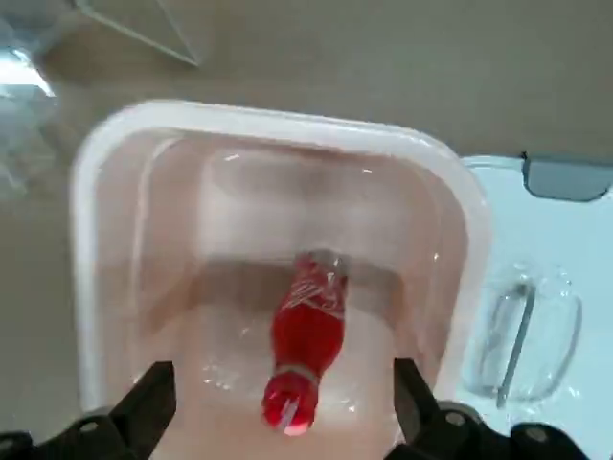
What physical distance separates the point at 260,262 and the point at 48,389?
0.322 m

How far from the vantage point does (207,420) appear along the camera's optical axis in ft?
1.228

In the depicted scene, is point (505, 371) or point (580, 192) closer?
point (580, 192)

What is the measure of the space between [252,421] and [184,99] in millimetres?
328

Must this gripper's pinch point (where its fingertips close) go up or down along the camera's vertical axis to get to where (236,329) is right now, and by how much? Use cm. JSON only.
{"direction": "down", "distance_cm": 4.5}

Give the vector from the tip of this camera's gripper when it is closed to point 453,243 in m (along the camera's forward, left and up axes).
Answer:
(0.061, -0.094, 0.047)

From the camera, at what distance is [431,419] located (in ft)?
0.318

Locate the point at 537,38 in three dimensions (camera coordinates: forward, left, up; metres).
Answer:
(0.286, -0.179, 0.150)

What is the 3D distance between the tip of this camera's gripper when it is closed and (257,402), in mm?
278

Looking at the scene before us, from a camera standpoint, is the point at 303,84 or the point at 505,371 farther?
the point at 505,371

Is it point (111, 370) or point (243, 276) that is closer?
point (111, 370)

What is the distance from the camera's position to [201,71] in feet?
1.070

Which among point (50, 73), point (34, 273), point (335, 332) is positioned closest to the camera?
point (335, 332)

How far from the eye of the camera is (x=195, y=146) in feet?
0.969

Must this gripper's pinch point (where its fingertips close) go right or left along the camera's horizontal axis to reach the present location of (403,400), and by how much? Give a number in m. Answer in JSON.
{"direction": "right", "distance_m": 0.040}

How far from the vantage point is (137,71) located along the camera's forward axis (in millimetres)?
334

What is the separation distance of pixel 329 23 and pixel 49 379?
1.623 ft

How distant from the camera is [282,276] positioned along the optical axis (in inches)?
14.12

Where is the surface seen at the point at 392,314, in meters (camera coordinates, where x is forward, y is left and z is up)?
(0.350, -0.080, -0.079)

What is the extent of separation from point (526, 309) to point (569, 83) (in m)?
0.193

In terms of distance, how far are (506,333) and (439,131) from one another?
197 mm

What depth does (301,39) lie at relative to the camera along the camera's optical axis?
12.14 inches

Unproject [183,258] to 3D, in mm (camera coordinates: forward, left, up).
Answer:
(337, 113, -24)

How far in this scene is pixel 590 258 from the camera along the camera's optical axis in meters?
0.318

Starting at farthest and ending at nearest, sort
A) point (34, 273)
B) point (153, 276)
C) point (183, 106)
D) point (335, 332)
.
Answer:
point (34, 273) → point (153, 276) → point (335, 332) → point (183, 106)

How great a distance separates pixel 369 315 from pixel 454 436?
27.2 centimetres

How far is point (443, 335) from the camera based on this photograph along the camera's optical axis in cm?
22.1
